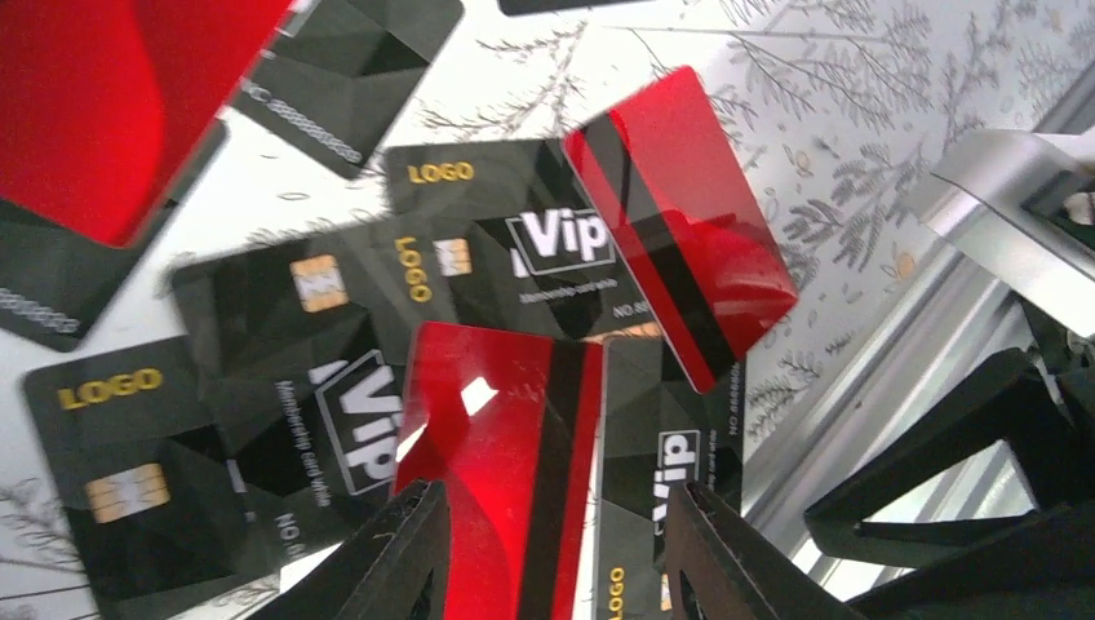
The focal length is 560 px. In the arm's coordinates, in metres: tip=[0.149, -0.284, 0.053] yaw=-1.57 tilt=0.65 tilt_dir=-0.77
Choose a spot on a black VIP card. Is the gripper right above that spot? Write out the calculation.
Black VIP card: at (150, 487)
Going straight down, the gripper lands at: (472, 452)
Offset right in the picture ≈ -0.066 m
Offset up in the picture ≈ 0.001 m
Picture right, in the arm's axes = (cos(yaw), sin(yaw)) = (cos(-1.57), sin(-1.57)) = (0.001, -1.000)
Picture up, in the arm's axes = (-sin(yaw), cos(yaw)) = (1.000, 0.001)
Move = offset right * picture right + offset up * picture up = -0.066 * (0.001, -1.000) + 0.001 * (1.000, 0.001) = (0.001, 0.066) m
Target = tip + move = (0.149, -0.284) + (0.001, 0.066) = (0.150, -0.218) m
Distance to move = sqrt(0.001^2 + 0.066^2) = 0.066 m
Lined up (within 0.02 m)? 0.066 >= 0.02, so no
